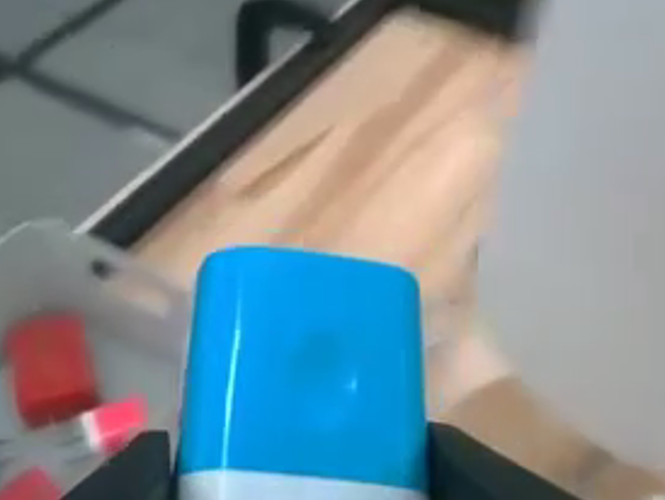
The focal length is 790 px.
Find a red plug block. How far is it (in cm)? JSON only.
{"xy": [44, 343], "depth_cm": 47.2}
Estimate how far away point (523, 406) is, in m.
0.42
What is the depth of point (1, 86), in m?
2.25
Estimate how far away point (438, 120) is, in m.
0.64
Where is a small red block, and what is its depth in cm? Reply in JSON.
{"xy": [27, 489], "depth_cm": 39.9}
